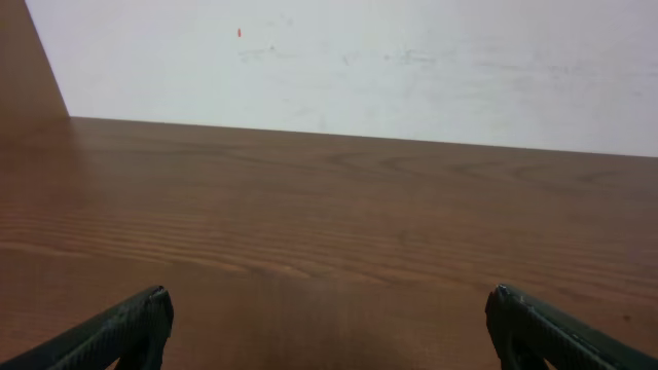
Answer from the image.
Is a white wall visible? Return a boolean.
true
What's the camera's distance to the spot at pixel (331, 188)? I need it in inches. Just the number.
18.1
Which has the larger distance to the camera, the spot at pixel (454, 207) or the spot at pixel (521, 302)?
spot at pixel (454, 207)
